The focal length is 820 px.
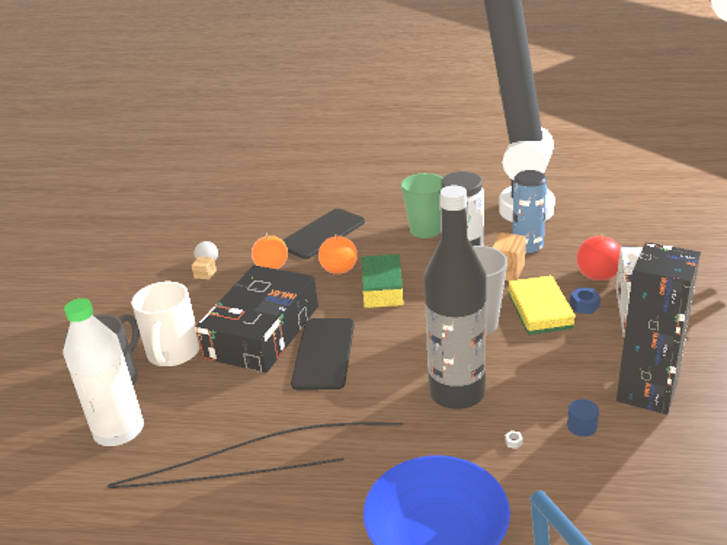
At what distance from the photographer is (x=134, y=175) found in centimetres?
172.8

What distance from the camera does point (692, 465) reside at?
95.4 cm

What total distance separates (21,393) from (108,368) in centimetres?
24.2

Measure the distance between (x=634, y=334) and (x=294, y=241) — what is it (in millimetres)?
651

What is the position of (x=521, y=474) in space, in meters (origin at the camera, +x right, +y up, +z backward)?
(0.187, -0.240, -0.965)

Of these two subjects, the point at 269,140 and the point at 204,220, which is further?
the point at 269,140

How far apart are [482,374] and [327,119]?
1004 millimetres

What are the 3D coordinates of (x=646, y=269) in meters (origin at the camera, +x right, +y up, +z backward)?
(0.328, 0.003, -0.939)

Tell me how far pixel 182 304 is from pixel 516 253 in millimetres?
509

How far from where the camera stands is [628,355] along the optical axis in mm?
1005

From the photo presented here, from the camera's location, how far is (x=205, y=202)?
1601mm

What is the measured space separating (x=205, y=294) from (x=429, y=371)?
446 millimetres

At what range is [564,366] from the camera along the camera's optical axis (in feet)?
3.668

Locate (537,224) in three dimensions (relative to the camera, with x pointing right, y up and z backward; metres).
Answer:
(0.284, 0.078, -1.327)

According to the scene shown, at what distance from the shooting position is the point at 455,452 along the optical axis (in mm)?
1003

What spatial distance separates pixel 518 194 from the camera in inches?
51.44

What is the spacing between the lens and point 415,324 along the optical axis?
48.20 inches

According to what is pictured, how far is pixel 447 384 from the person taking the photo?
3.434ft

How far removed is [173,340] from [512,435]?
1.610 feet
